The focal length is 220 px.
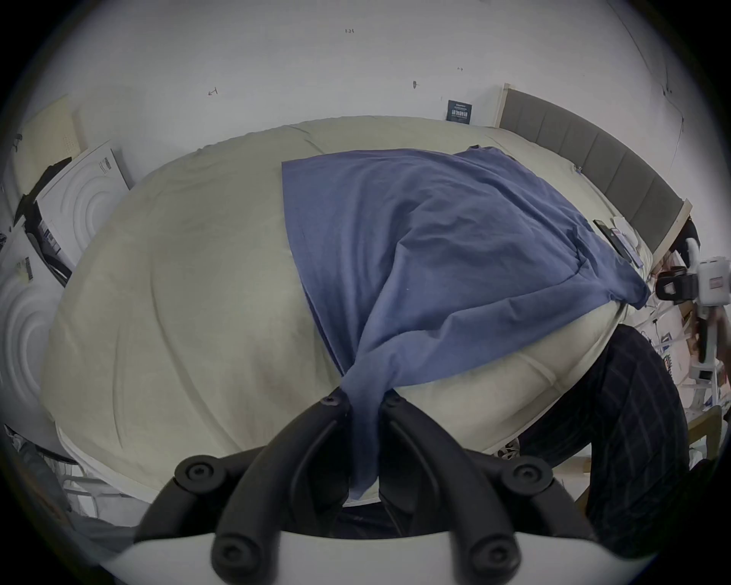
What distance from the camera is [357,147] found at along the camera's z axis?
1.444 feet

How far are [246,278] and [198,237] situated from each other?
0.471ft

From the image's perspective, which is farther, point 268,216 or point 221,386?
point 268,216

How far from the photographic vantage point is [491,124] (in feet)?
3.13

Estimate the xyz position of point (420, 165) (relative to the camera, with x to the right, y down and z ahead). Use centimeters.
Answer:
(9.9, -23.4, 34.3)

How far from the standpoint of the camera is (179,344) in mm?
164

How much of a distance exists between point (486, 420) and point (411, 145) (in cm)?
58.7

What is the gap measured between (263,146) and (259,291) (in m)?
0.56

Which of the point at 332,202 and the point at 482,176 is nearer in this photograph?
the point at 332,202

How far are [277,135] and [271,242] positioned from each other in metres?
0.62

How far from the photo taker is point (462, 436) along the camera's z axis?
13.3cm

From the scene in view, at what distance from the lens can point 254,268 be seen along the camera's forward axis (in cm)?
22.0

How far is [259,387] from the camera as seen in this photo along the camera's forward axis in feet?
0.50

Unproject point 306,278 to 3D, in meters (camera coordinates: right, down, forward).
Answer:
(-0.059, -0.015, 0.209)

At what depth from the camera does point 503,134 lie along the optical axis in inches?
29.46

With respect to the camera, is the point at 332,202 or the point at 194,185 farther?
the point at 194,185

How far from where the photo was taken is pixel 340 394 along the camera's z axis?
0.09 m

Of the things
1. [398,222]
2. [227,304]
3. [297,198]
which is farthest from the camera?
[297,198]

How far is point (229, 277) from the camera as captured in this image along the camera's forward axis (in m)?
0.21

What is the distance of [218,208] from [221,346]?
0.26 metres

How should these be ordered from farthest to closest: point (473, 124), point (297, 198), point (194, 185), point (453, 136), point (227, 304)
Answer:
point (473, 124) > point (453, 136) > point (194, 185) > point (297, 198) > point (227, 304)

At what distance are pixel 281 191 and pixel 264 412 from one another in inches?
12.59

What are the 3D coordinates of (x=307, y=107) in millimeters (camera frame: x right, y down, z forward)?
(-273, -878, 748)
